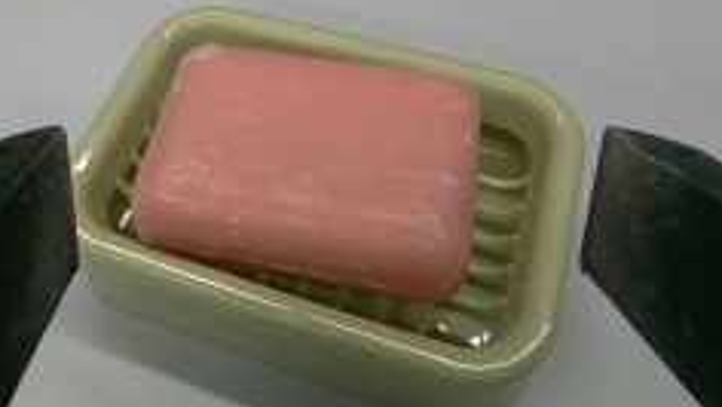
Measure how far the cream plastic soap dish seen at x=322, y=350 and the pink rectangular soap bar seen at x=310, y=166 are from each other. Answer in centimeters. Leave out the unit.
4.1
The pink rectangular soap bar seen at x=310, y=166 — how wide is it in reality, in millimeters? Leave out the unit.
53
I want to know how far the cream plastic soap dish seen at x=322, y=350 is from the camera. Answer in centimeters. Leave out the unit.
14.8
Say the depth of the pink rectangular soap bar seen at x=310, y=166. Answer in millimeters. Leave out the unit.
149
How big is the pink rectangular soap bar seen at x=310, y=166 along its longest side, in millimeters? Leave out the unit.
74
